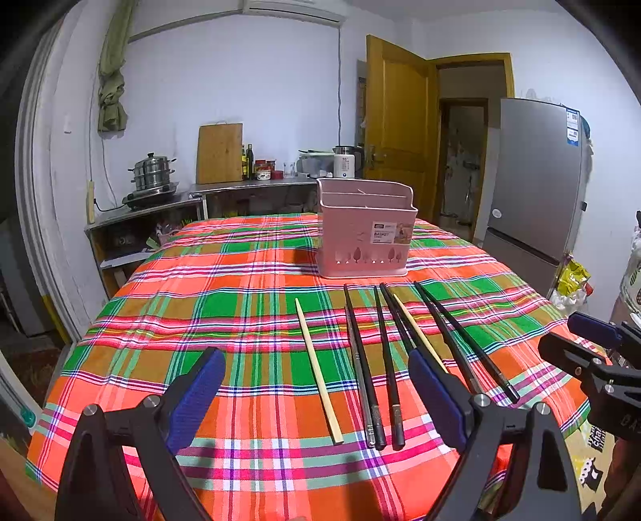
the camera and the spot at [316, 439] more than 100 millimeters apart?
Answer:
yes
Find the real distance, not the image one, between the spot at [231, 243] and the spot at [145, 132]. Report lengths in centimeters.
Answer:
about 154.9 centimeters
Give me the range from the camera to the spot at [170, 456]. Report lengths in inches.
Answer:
about 1.8 inches
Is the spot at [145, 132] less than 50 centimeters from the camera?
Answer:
no
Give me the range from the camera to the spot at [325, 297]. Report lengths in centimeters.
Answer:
about 32.4 centimeters
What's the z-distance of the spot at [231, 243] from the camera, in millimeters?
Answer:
about 471 millimeters
